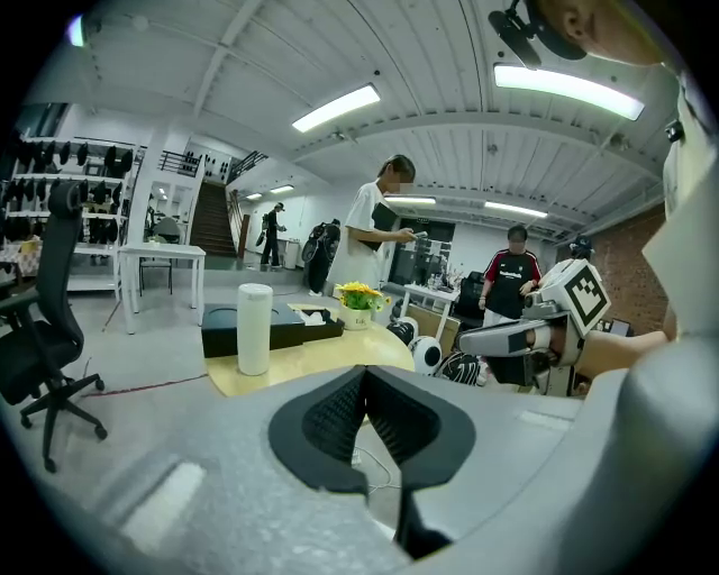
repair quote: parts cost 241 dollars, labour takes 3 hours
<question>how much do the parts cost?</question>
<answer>241 dollars</answer>
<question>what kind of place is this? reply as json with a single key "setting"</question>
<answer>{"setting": "large indoor workshop or office space"}</answer>
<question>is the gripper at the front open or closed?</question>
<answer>the gripper is open, with a gap between its two black fingers.</answer>
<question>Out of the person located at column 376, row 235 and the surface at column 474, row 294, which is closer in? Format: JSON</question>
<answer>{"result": "person located at column 376, row 235"}</answer>
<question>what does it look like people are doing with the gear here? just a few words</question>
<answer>testing or demoing hand-held grippers</answer>
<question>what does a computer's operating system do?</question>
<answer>it manages the hardware and lets other programs run on the computer.</answer>
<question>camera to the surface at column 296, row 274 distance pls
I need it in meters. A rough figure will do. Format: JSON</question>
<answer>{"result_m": 3.6}</answer>
